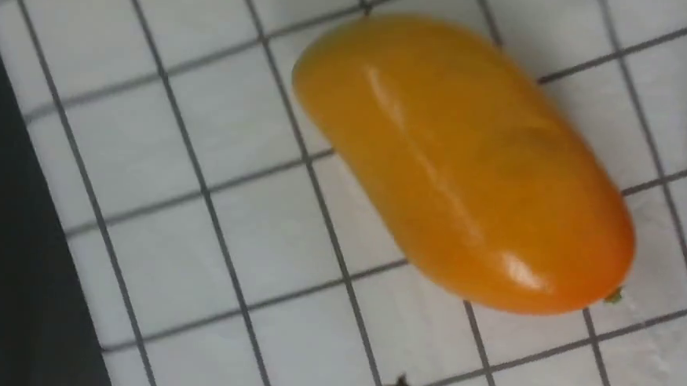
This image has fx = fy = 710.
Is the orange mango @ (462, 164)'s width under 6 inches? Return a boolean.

true

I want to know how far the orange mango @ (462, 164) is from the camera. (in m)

0.222 metres

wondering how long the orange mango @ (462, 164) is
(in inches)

4.6 inches

